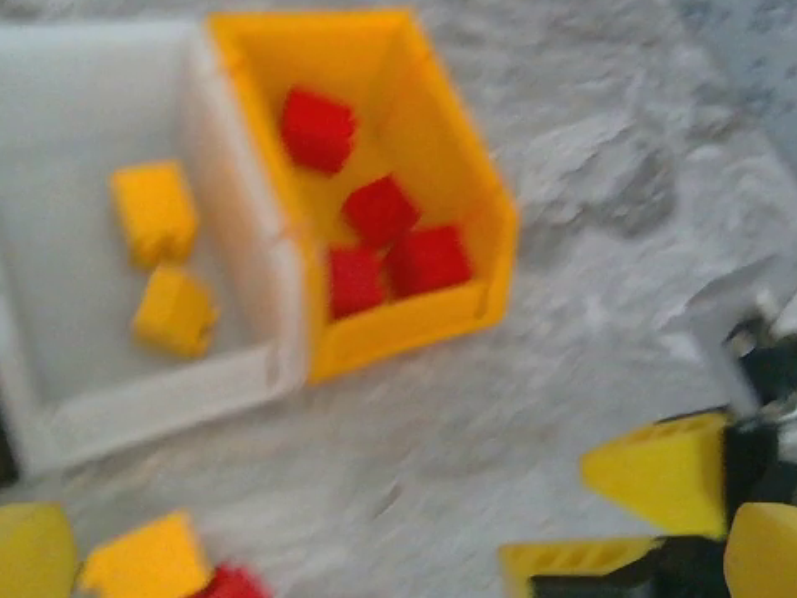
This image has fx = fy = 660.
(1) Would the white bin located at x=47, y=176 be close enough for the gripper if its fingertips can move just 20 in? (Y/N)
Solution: Y
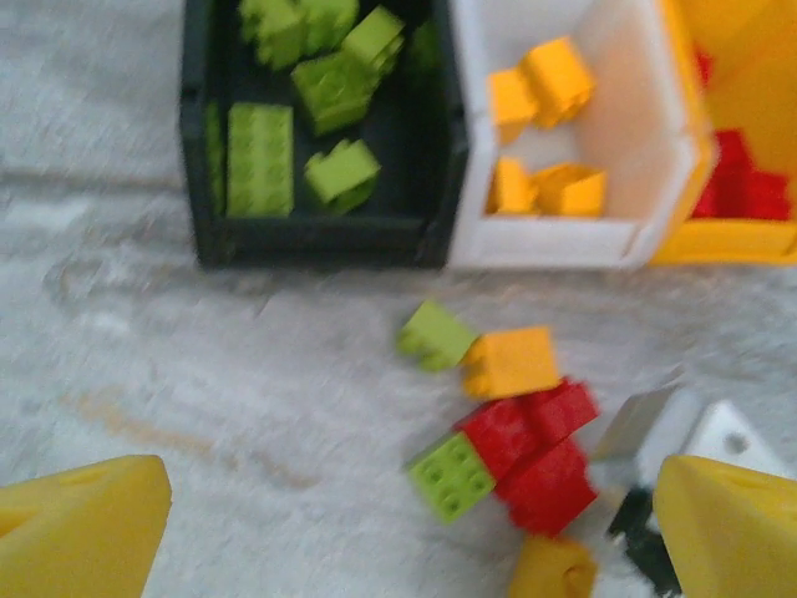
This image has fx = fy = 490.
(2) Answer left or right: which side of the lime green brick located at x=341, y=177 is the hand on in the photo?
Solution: right
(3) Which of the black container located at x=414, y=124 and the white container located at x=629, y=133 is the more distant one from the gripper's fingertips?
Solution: the white container
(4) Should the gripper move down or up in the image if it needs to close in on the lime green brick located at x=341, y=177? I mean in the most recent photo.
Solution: up
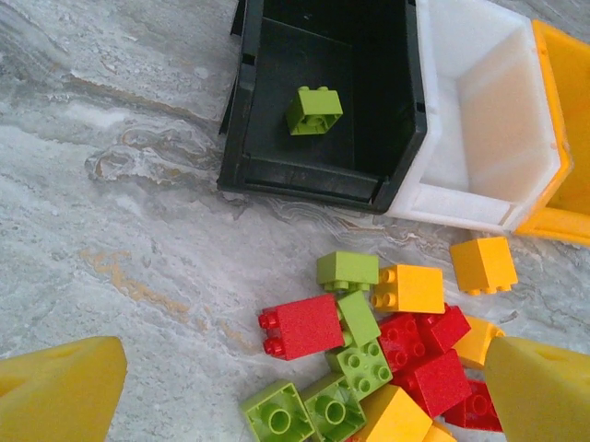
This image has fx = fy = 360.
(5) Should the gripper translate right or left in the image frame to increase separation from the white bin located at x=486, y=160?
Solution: left
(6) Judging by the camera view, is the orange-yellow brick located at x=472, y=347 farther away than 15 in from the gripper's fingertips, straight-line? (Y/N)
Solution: N
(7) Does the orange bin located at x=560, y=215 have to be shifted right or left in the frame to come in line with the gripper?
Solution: left
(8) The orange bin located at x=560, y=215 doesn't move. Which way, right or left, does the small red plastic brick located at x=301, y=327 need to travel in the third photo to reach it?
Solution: right
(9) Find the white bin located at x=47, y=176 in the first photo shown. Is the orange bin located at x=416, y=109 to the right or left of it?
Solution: right
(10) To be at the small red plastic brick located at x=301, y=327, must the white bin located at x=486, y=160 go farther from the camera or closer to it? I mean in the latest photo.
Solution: closer
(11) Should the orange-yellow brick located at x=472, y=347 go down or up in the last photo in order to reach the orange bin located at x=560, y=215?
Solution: up
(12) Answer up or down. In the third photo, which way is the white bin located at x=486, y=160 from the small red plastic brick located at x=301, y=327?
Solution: up
